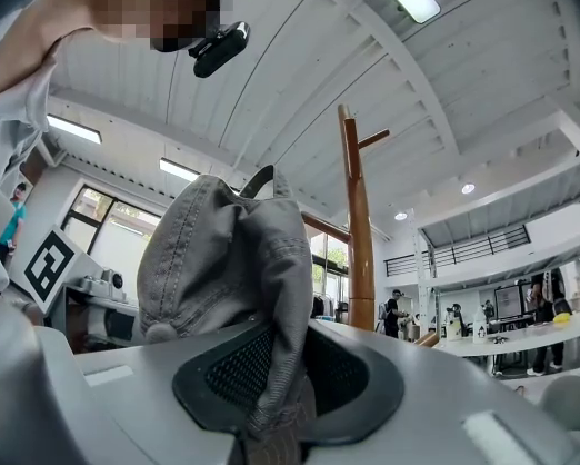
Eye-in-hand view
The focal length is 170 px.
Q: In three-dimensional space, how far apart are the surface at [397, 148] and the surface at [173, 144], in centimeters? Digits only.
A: 262.0
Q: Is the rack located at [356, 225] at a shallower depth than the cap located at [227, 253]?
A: no
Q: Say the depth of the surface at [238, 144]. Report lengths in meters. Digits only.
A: 1.891
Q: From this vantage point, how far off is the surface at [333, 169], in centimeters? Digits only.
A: 203.1
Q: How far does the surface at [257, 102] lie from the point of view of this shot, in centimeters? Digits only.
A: 141.1
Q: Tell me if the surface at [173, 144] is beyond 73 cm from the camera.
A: yes
